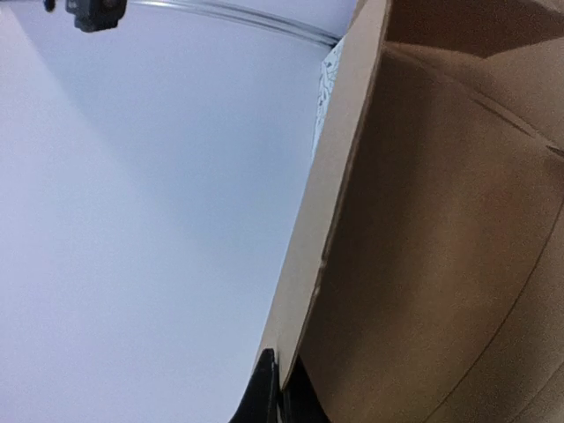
### Please report the distance between the lens and the spot at (172, 137). [mm] Reply in plain English.
562 mm from the camera.

### What's the distance between the spot at (171, 78) and the spot at (230, 399)? [mm] Reply in plain English.
Looks like 698 mm.

### Can you tell how far the spot at (230, 399) is from the camera? [mm] Reply in plain English.
555 mm from the camera.

### What's the distance from my viewpoint to the spot at (171, 78)? [mm] Reply in plain English.
Roughly 567 mm from the viewpoint.

